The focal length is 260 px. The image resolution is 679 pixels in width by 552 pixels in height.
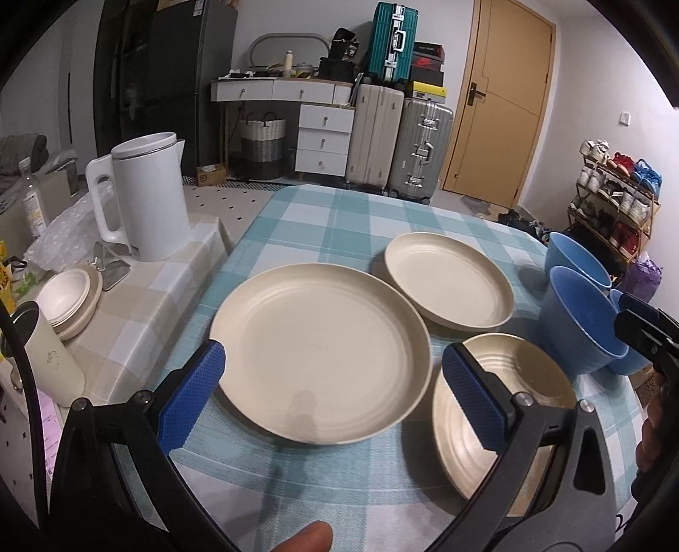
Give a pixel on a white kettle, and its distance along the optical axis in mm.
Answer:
(144,199), 412 mm

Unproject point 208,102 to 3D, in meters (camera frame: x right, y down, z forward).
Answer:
(-1.012, -1.351, 1.675)

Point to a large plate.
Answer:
(318, 353)

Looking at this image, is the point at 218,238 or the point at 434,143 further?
the point at 434,143

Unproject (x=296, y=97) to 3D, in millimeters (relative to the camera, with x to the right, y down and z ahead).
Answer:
(-253, -1216, 1593)

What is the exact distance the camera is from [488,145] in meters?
2.147

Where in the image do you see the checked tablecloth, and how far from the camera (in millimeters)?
(339, 212), 539 millimeters

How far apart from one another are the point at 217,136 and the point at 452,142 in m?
2.254

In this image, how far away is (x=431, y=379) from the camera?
25.2cm

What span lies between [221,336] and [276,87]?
75.56 inches

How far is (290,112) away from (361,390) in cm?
214.5

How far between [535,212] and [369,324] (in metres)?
3.049

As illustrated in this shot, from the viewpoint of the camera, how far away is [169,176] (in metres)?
0.431

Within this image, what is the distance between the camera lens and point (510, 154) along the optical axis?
214.0 centimetres

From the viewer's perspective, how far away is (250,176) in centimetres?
204.2

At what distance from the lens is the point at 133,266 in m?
0.456

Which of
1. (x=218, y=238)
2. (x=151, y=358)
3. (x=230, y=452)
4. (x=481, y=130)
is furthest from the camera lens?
(x=481, y=130)

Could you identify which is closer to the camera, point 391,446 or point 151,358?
point 391,446

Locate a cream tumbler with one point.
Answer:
[50,356]

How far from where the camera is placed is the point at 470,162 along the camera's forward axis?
7.590 feet

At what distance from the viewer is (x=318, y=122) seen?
170.0 centimetres
